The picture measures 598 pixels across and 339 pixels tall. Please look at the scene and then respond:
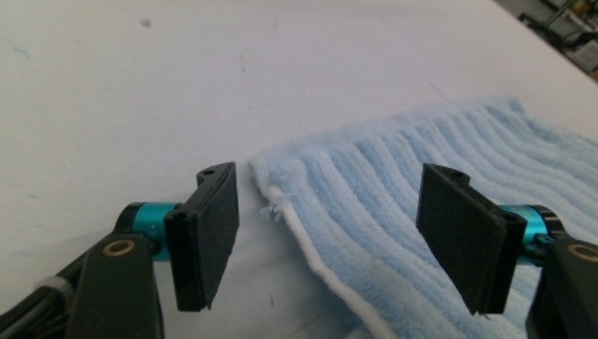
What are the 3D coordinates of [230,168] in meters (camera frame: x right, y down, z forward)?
(-0.021, 0.000, 0.093)

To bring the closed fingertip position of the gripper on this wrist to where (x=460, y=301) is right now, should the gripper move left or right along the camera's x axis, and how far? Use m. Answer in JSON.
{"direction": "right", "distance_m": 0.046}

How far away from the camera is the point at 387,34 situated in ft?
0.883

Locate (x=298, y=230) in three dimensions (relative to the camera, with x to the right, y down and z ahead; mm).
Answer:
(0, 23, 116)

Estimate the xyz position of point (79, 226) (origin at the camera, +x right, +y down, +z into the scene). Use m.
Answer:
(-0.073, 0.019, 0.101)

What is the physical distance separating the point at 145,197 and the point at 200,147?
32 millimetres

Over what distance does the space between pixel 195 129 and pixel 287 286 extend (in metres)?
0.080

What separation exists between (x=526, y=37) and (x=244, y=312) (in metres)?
0.514

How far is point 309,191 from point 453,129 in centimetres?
13.5

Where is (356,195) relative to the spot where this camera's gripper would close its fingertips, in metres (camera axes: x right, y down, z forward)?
(0.016, 0.004, 0.022)

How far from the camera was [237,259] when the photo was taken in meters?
0.113

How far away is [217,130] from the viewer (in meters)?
0.144

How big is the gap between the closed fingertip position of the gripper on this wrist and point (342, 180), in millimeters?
32

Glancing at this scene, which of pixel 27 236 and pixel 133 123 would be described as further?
pixel 133 123

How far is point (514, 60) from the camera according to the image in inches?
13.65

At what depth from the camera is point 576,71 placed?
40.6 cm

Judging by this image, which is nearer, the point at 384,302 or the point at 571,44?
the point at 384,302

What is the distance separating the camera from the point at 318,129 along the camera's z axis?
0.168 m

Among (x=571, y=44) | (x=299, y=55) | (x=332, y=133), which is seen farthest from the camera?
(x=571, y=44)

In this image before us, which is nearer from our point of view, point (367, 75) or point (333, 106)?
point (333, 106)

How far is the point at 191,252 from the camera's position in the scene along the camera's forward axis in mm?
66

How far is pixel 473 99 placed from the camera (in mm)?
247

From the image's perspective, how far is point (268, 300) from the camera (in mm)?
108

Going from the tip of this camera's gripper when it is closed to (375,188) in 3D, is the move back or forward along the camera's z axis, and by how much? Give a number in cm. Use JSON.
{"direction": "forward", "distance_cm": 3.3}

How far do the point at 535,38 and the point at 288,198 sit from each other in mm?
496

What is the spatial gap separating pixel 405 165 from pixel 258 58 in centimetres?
10.8

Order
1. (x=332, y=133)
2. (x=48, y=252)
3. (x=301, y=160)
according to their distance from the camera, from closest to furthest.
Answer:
(x=48, y=252), (x=301, y=160), (x=332, y=133)
